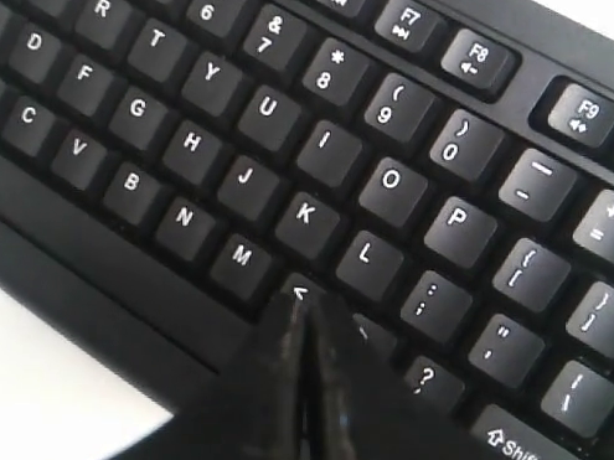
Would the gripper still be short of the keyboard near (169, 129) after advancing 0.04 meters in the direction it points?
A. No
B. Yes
B
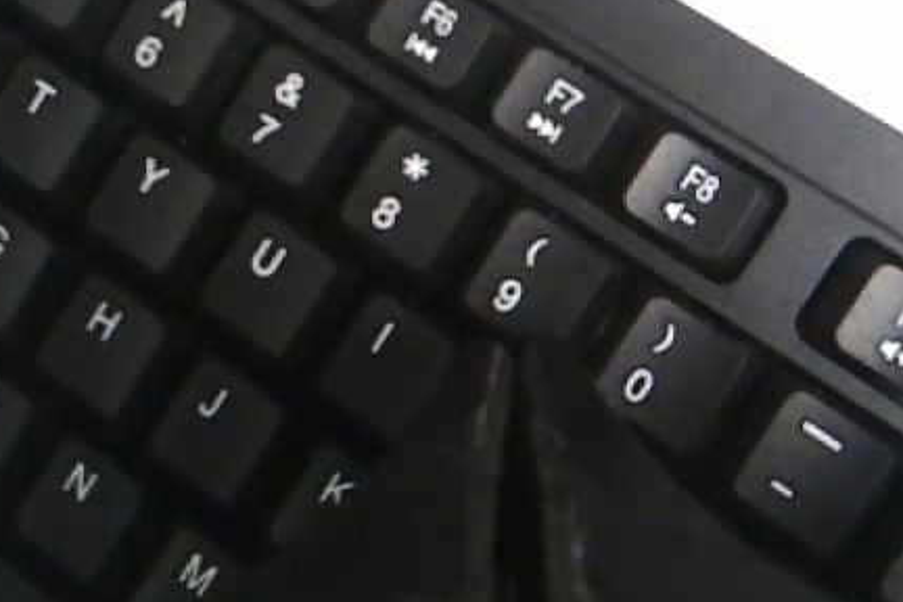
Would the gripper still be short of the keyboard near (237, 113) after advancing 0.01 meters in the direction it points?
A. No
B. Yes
B
